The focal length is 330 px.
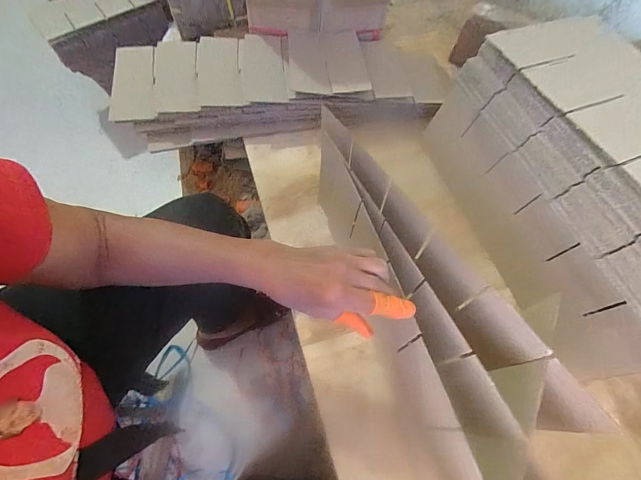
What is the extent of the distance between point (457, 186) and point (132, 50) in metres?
0.67

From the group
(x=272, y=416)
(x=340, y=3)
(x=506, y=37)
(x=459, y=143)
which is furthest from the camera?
(x=272, y=416)

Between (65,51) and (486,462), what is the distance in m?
1.21

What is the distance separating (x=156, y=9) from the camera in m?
0.89

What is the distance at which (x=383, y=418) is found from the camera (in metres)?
0.46

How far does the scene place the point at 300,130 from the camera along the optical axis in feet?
2.24

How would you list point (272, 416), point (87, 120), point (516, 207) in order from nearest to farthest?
point (516, 207) < point (272, 416) < point (87, 120)

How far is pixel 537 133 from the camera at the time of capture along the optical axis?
0.43 metres

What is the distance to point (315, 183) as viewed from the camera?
62.5 cm

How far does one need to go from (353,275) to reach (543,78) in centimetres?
36.6

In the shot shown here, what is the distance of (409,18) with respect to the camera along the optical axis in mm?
840

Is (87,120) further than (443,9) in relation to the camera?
Yes

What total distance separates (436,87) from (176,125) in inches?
24.06

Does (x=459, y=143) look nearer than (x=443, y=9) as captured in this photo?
Yes

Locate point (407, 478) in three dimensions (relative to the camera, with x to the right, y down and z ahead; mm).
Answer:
(112, 306, 425)

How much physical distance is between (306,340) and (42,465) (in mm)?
326

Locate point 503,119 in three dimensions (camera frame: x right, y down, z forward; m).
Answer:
(0.266, -0.176, 0.484)

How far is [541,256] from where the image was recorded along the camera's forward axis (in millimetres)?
499

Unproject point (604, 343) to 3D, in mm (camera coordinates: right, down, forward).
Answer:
(374, 136, 437)

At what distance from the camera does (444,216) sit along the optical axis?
62.9 cm

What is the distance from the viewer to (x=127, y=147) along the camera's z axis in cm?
108.3

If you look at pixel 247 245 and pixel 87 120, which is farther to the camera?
pixel 87 120

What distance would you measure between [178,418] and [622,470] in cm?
78.6
